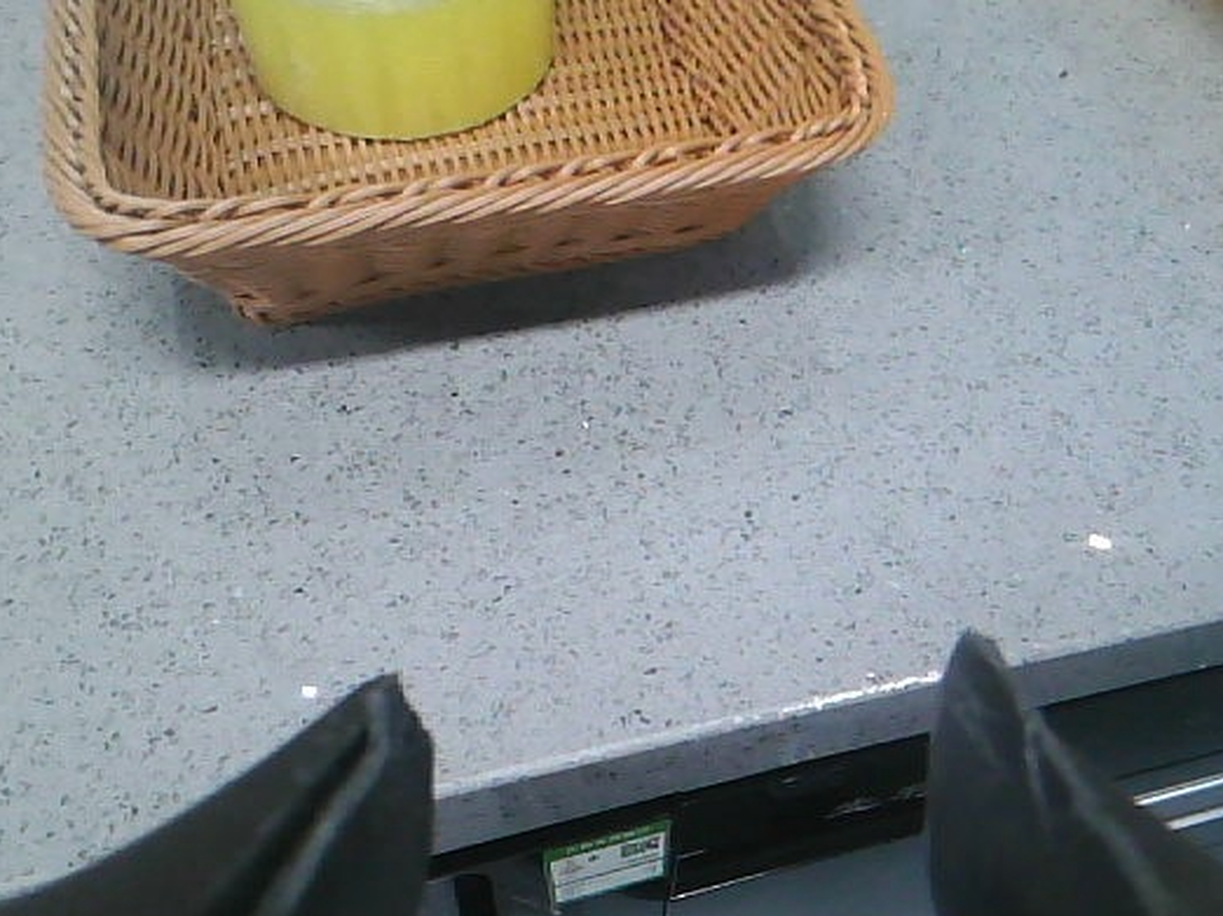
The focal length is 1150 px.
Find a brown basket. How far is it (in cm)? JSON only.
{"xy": [680, 111], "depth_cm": 42.4}
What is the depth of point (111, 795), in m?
0.284
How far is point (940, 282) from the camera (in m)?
0.401
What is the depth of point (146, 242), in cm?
29.7
